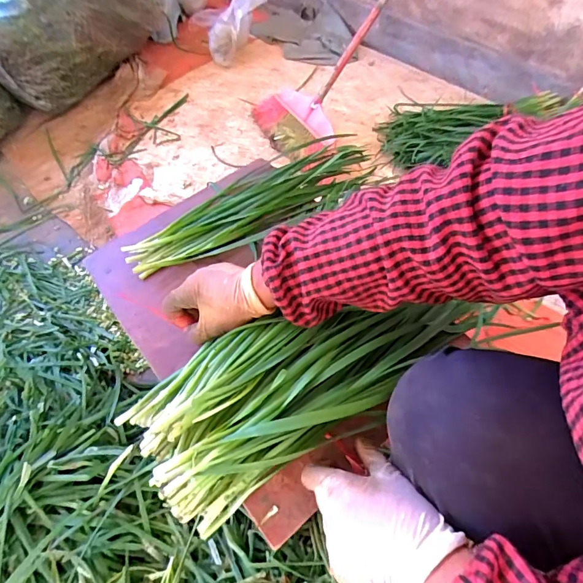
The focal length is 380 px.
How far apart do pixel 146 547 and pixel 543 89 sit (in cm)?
140.1

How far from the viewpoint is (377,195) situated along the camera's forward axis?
32.7cm

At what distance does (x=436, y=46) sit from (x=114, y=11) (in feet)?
3.280

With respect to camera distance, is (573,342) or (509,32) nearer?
(573,342)

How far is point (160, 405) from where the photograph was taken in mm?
354

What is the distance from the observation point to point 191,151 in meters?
1.110

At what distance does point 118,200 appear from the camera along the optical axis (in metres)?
1.017

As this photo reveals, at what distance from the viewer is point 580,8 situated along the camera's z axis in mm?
912

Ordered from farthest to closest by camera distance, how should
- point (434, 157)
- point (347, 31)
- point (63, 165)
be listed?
point (347, 31) → point (63, 165) → point (434, 157)

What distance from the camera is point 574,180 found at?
22.1cm

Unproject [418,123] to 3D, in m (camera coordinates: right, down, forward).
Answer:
(0.347, -0.462, 1.041)

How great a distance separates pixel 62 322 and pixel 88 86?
0.852 m

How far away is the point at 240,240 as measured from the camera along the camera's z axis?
528 mm

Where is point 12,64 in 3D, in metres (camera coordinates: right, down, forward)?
(-0.763, -0.622, 1.039)

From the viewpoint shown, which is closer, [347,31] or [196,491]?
[196,491]

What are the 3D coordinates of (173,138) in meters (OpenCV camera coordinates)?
(-0.357, -0.465, 1.153)

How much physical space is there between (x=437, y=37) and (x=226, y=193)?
102.8 cm

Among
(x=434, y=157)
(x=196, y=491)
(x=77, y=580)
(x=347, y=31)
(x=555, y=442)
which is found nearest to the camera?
(x=555, y=442)

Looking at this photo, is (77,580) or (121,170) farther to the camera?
(121,170)

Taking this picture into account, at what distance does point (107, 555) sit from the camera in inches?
20.17

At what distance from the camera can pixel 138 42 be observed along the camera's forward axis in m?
1.269

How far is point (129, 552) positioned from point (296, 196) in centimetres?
56.2

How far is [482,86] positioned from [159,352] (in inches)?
49.55
